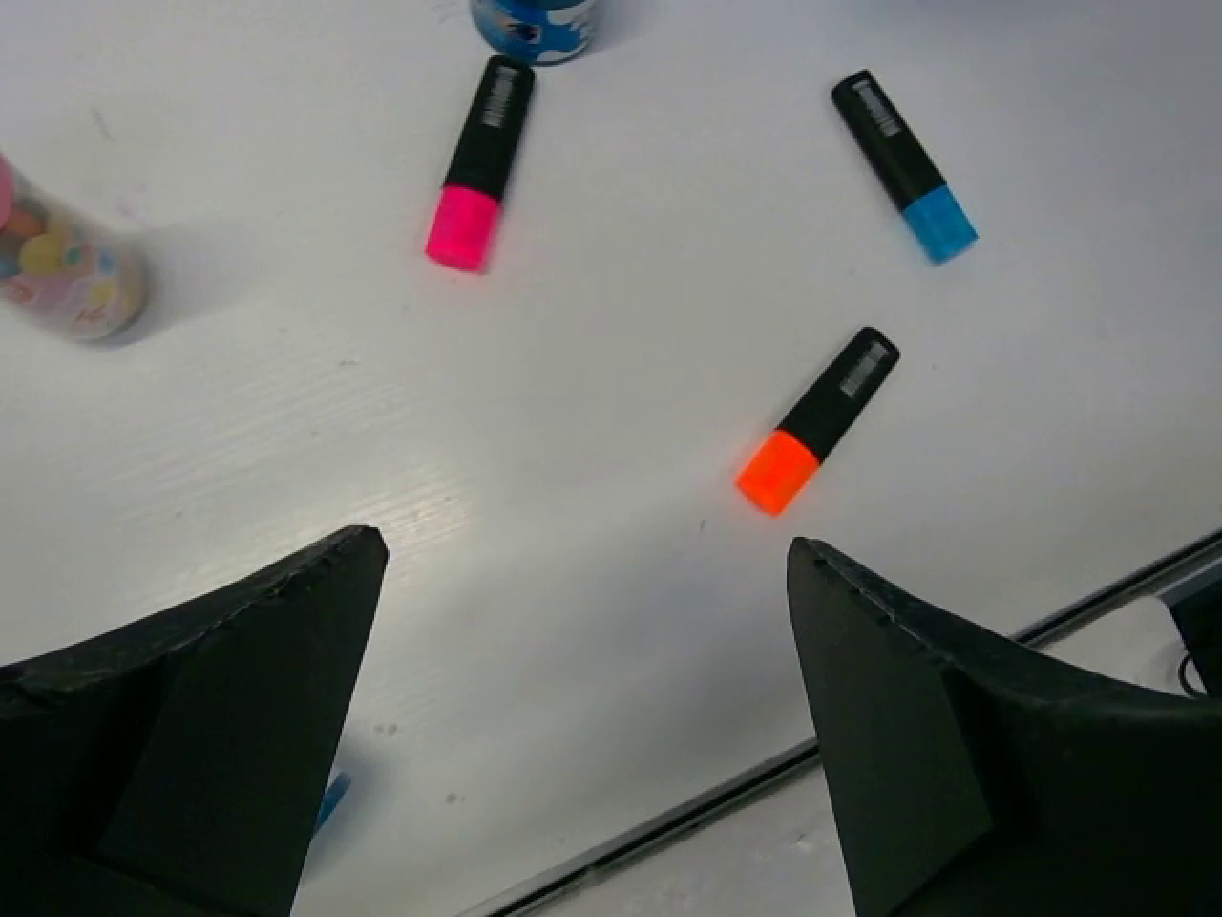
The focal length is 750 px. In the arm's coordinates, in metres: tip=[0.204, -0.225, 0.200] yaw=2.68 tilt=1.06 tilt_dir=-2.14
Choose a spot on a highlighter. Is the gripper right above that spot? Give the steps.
Highlighter: at (468, 209)
Where the gripper would land: (518, 573)
Gap right in the image ≈ -0.028 m
Gap up in the image ≈ 0.159 m
Image right, in the arm's axes = (cos(yaw), sin(yaw)) = (cos(2.68), sin(2.68)) = (-0.895, 0.445)
Image up, in the arm's axes = (-sin(yaw), cos(yaw)) = (-0.445, -0.895)
Move = gap right * image right + gap up * image up = -0.028 * (-0.895, 0.445) + 0.159 * (-0.445, -0.895) = (-0.046, -0.155) m
Goal = tip + move = (0.204, -0.225) + (-0.046, -0.155) = (0.158, -0.380) m
Distance to move = sqrt((-0.046)^2 + (-0.155)^2) = 0.162 m
Lined up (within 0.02 m)? 0.162 >= 0.02, so no
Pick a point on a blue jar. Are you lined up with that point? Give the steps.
Blue jar: at (527, 29)
Where the gripper would land: (518, 573)
Gap right in the image ≈ -0.005 m
Gap up in the image ≈ 0.244 m
Image right, in the arm's axes = (cos(yaw), sin(yaw)) = (cos(2.68), sin(2.68)) = (-0.895, 0.445)
Image up, in the arm's axes = (-sin(yaw), cos(yaw)) = (-0.445, -0.895)
Move = gap right * image right + gap up * image up = -0.005 * (-0.895, 0.445) + 0.244 * (-0.445, -0.895) = (-0.104, -0.221) m
Goal = tip + move = (0.204, -0.225) + (-0.104, -0.221) = (0.100, -0.446) m
Distance to move = sqrt((-0.104)^2 + (-0.221)^2) = 0.244 m
Lined up (within 0.02 m)? 0.244 >= 0.02, so no
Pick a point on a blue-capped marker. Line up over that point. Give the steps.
Blue-capped marker: at (905, 170)
Where the gripper would land: (518, 573)
Gap right in the image ≈ 0.184 m
Gap up in the image ≈ 0.200 m
Image right, in the arm's axes = (cos(yaw), sin(yaw)) = (cos(2.68), sin(2.68)) = (-0.895, 0.445)
Image up, in the arm's axes = (-sin(yaw), cos(yaw)) = (-0.445, -0.895)
Move = gap right * image right + gap up * image up = 0.184 * (-0.895, 0.445) + 0.200 * (-0.445, -0.895) = (-0.254, -0.097) m
Goal = tip + move = (0.204, -0.225) + (-0.254, -0.097) = (-0.050, -0.322) m
Distance to move = sqrt((-0.254)^2 + (-0.097)^2) = 0.272 m
Lined up to begin with (within 0.02 m)? 0.272 >= 0.02, so no
